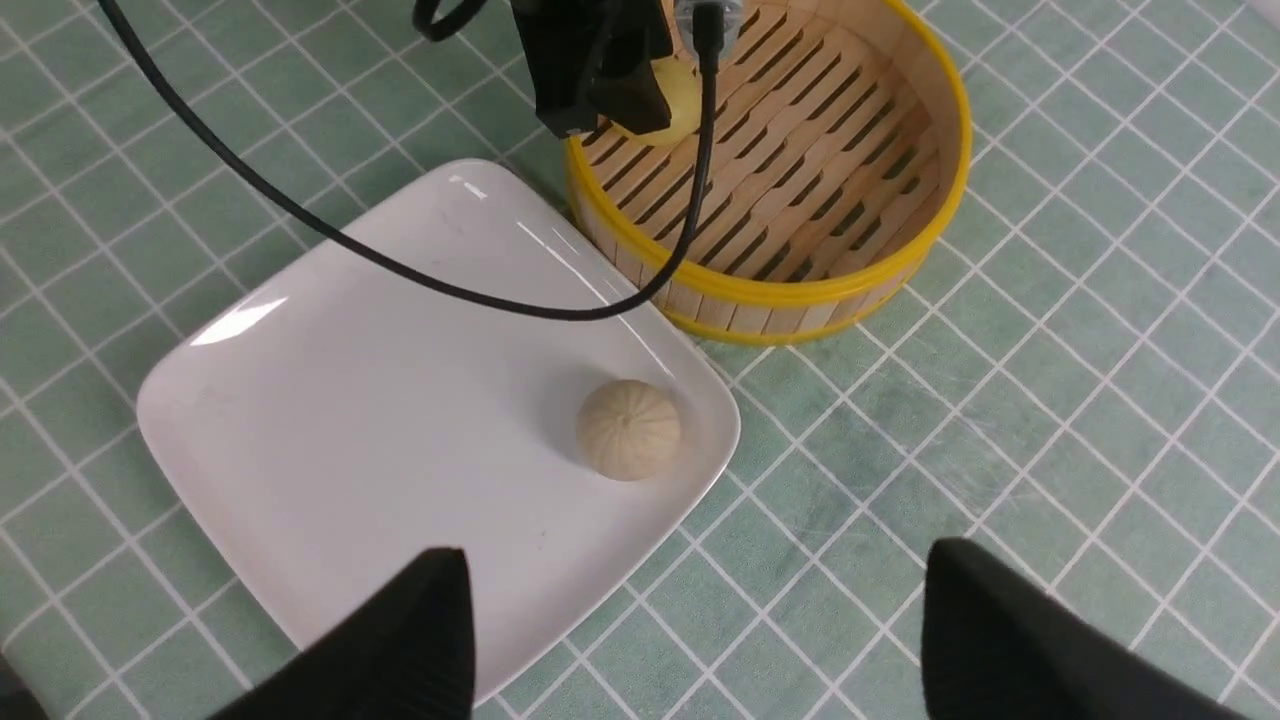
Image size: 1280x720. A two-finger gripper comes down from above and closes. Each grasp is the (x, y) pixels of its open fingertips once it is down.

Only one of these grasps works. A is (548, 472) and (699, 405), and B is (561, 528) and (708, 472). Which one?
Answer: A

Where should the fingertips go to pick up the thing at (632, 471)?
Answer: [[556, 426], [695, 452]]

